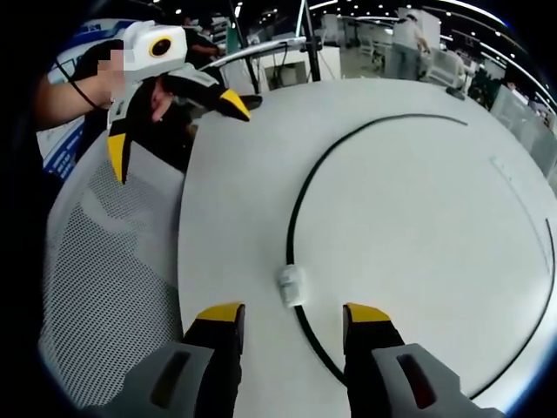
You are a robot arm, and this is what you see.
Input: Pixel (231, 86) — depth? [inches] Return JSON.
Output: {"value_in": 53.2}
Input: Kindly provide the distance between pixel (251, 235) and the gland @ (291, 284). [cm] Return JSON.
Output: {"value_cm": 7.2}
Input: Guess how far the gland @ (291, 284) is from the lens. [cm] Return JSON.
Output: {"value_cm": 13.3}
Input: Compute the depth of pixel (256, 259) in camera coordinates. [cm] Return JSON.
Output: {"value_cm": 16.8}
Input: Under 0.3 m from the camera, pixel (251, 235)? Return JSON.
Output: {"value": true}
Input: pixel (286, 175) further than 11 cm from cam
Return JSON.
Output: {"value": true}
